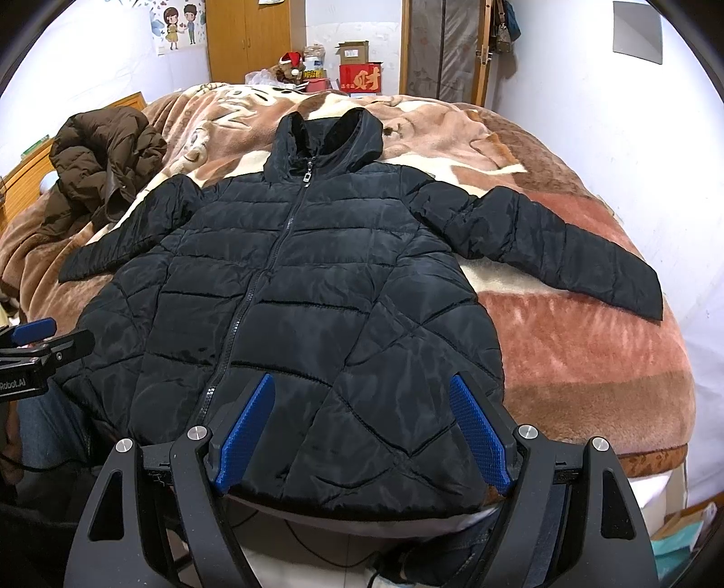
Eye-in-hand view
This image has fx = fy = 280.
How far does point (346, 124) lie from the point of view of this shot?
53.1cm

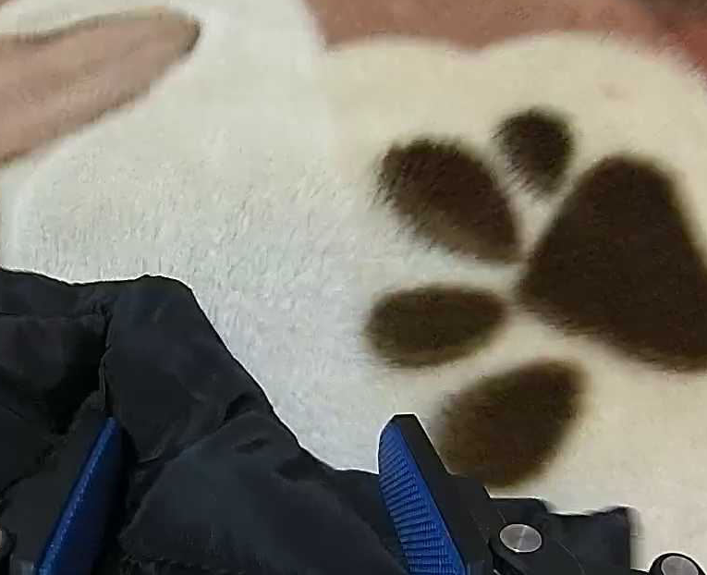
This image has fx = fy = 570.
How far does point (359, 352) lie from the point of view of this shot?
14.7cm

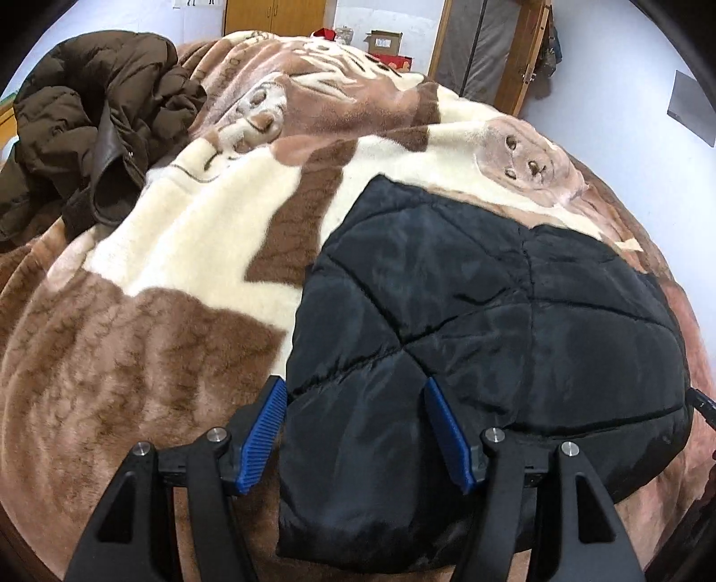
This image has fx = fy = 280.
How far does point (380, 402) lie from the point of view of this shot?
11.6cm

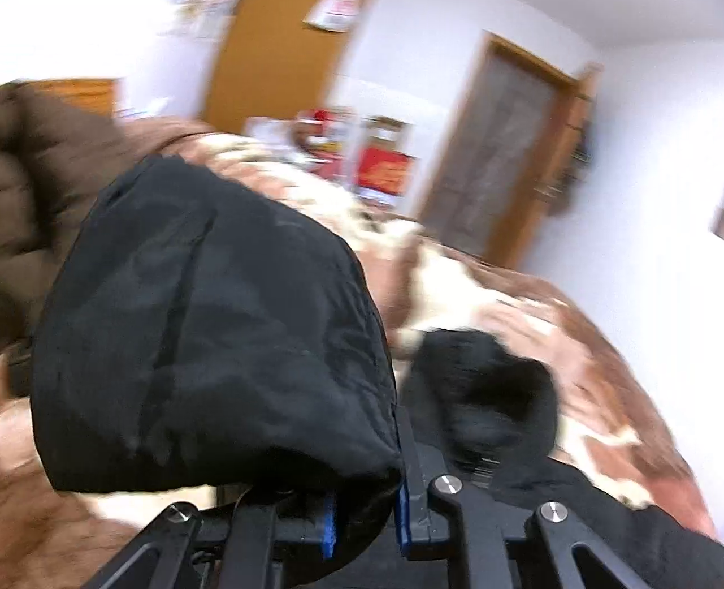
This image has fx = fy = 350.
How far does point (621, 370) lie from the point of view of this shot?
76.8cm

